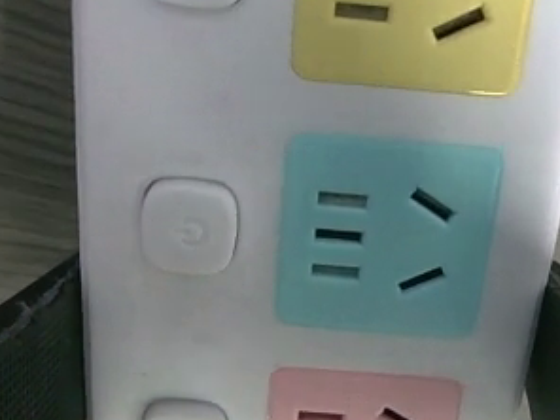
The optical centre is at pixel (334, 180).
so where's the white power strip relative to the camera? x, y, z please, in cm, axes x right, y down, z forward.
(-0.1, -1.2, 11.0)
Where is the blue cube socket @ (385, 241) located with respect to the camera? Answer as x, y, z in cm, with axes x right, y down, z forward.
(0.8, 1.0, 11.8)
